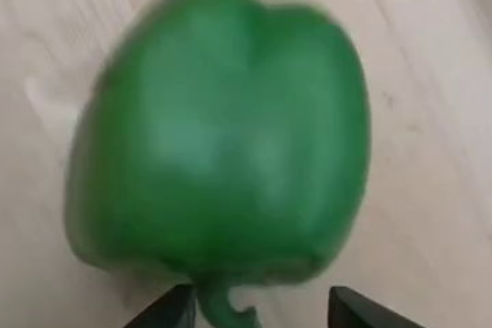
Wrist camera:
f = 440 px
> Please report the distance between the fingertips and the green pepper at (217, 170).
38 mm
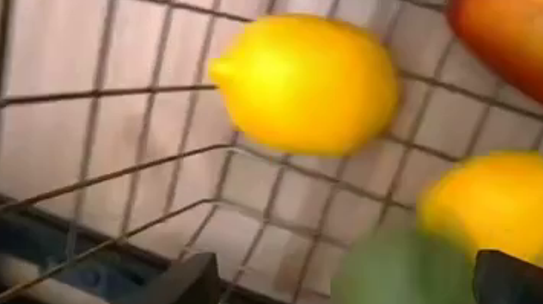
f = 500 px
> Please report the distance between the fingertips and the small yellow lemon at (496, 203).
81 mm
